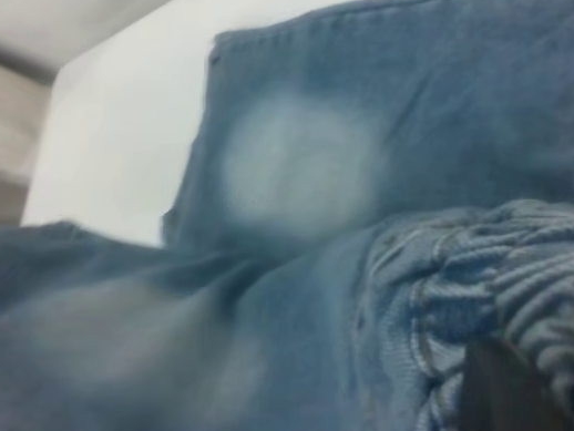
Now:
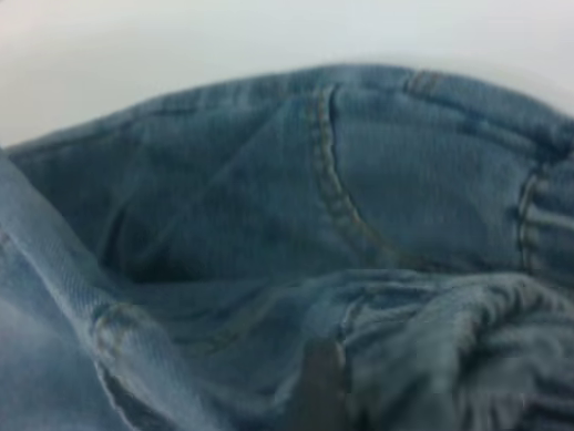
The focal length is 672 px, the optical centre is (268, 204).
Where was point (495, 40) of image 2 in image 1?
out of view
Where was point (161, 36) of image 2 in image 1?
out of view
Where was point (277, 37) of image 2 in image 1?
out of view
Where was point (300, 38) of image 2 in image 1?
out of view
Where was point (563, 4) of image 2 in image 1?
out of view
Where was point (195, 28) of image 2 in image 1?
out of view
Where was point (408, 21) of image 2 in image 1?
out of view
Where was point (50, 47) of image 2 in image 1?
out of view
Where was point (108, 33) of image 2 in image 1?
out of view
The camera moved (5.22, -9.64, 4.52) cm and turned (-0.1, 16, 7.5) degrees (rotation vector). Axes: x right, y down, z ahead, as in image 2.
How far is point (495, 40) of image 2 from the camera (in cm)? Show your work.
In image 1: out of view, so can't triangulate
Depth by eye ≈ 24.7 cm
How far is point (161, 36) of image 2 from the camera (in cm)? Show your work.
In image 1: out of view, so can't triangulate
Depth by eye ≈ 37.2 cm
